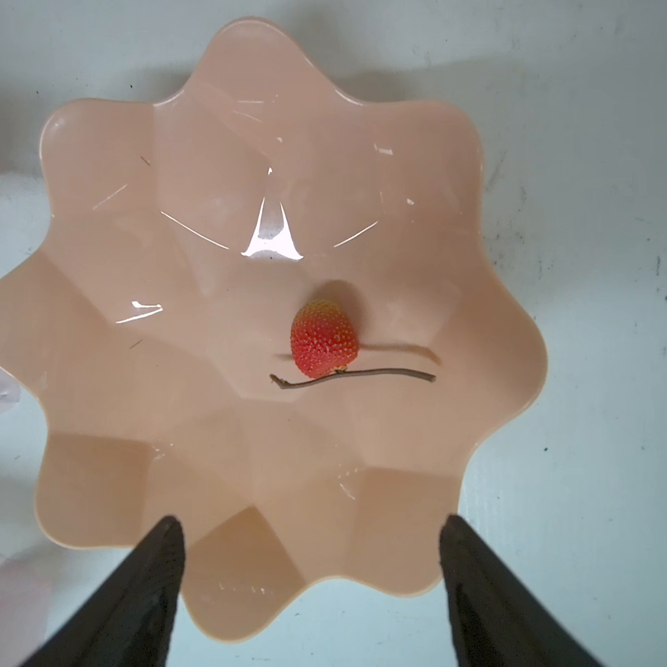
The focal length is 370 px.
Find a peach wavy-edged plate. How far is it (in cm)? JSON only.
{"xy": [169, 230], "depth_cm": 22.2}
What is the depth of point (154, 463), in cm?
22.3
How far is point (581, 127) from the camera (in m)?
0.21
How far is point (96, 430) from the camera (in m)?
0.21
